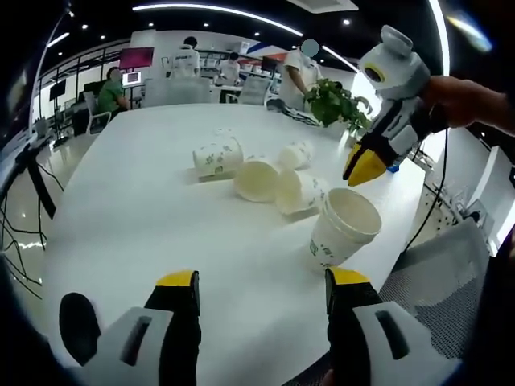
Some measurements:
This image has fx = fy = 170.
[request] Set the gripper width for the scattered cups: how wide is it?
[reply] It measures about 6.6 cm.
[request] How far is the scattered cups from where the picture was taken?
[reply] I'd estimate 27.5 cm.
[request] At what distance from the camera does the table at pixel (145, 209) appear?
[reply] The camera is 22.7 cm from the table.
